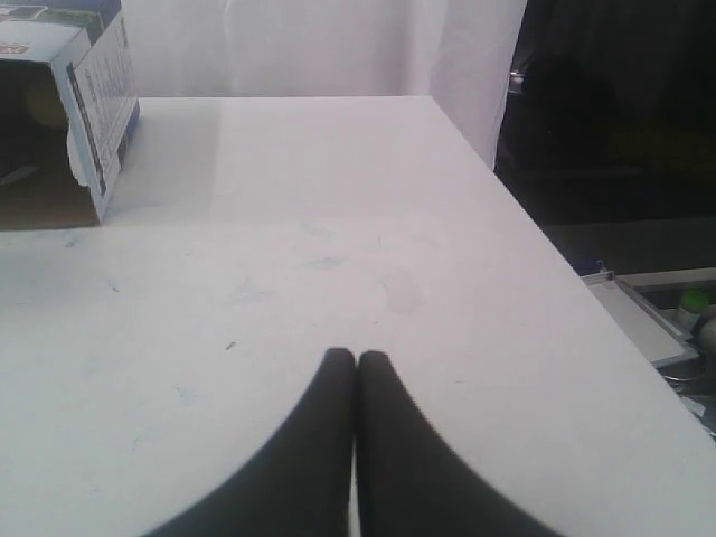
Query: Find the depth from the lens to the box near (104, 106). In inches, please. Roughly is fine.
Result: 19 inches
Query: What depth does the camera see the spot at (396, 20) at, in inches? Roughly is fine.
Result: 30 inches
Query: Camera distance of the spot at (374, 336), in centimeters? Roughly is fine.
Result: 36 centimeters
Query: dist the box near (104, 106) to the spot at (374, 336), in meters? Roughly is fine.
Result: 0.33 meters
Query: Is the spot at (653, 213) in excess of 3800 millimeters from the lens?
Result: No
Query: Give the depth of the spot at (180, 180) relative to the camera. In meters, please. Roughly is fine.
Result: 0.52 meters
